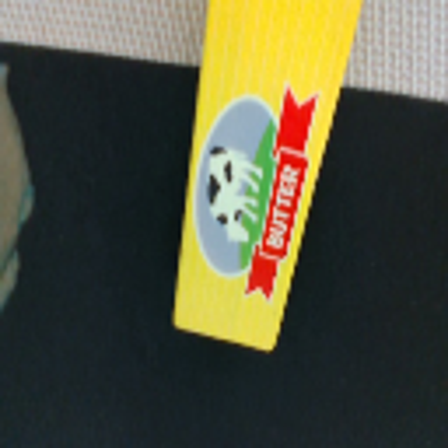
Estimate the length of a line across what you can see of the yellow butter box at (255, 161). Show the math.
Real span: about 3.1 cm
Endpoints: (193, 146), (315, 177)
Apparent span = sqrt((315 - 193)^2 + (177 - 146)^2) = 126 px
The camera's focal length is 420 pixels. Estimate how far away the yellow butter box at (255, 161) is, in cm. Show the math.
Depth = focal length * real span / apparent span = 420 * 3.1 / 126 = 10.3 cm
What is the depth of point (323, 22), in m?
0.09
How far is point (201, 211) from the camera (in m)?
0.11
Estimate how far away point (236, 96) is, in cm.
10.0
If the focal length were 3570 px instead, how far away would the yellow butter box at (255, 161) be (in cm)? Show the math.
Depth = focal length * real span / apparent span = 3570 * 3.1 / 126 = 87.8 cm
